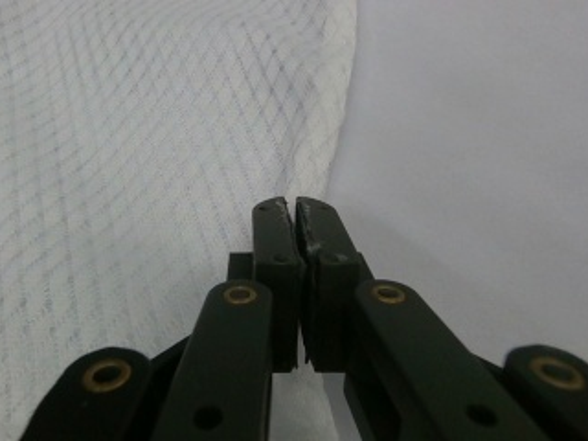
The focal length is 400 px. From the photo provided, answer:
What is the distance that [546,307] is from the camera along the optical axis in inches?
4.88

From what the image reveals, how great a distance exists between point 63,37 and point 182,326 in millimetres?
145

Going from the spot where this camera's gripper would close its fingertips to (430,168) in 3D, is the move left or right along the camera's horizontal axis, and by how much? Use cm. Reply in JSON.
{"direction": "right", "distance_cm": 4.7}

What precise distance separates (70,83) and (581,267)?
0.661ft

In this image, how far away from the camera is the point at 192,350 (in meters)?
0.059

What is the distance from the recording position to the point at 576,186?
5.40 inches

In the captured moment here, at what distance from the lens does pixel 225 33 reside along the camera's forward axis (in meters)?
0.170

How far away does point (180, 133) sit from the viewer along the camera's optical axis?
15.7 centimetres

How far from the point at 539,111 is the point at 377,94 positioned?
0.057 m

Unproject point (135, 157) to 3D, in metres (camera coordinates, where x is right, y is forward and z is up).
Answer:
(-0.062, 0.152, 0.025)

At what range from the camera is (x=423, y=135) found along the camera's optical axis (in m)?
0.149

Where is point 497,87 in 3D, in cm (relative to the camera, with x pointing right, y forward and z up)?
(7.5, 15.4, 5.0)

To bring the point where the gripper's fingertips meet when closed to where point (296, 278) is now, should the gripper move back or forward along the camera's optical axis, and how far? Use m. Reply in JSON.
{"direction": "back", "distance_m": 0.032}

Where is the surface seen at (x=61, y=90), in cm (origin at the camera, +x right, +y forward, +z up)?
(-10.0, 16.3, 5.6)

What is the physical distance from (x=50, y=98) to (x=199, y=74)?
0.212 ft

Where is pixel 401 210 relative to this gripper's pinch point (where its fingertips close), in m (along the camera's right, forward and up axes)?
(0.035, 0.027, 0.012)

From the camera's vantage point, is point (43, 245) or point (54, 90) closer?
point (43, 245)

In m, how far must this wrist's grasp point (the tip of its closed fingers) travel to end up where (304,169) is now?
0.034

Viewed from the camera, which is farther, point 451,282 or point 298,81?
point 298,81

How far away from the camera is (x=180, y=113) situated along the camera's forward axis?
16.0cm

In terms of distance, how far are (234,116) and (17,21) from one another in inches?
4.51

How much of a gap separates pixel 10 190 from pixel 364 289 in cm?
14.1

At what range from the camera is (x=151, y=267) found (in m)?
0.128

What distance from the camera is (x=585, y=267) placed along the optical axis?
12.7 centimetres

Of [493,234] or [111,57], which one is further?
[111,57]
